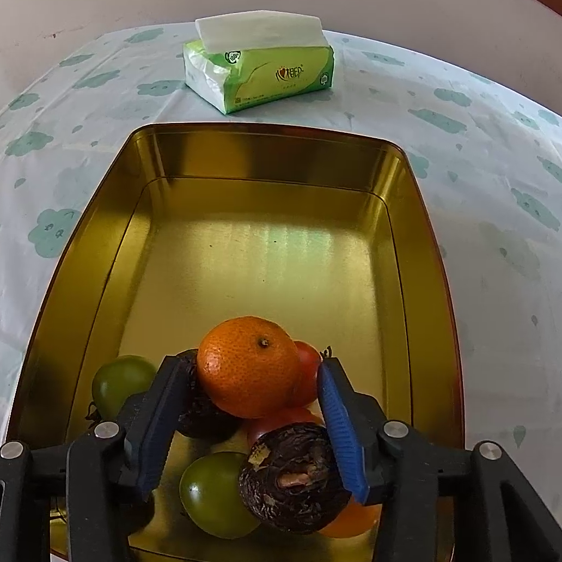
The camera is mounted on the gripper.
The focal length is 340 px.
Does reaching the green tomato @ [210, 481] with the camera take a longer move than reaching the green tissue pack?
no
Does the green tissue pack fail to be farther from the camera than the tangerine @ [246, 358]?
no
After turning the picture upside down, would the tangerine @ [246, 358] end up nearer the top edge than the green tissue pack?
yes
